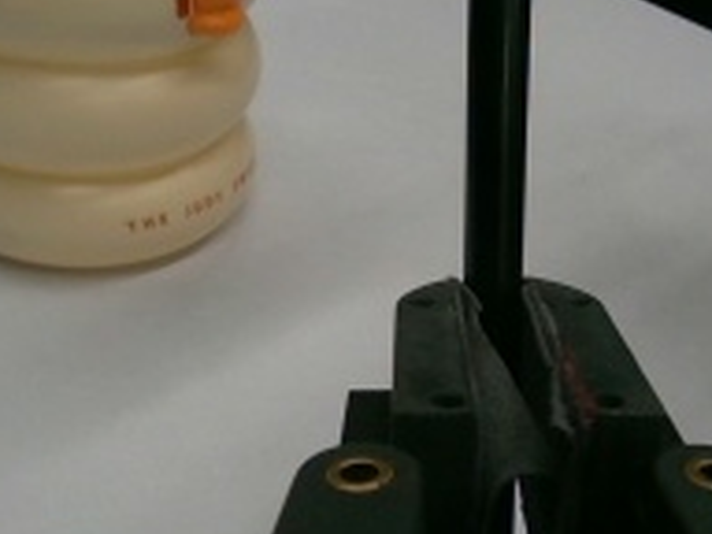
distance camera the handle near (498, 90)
9.6 cm
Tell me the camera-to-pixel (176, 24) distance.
20.2 cm
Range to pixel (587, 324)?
9.4 cm
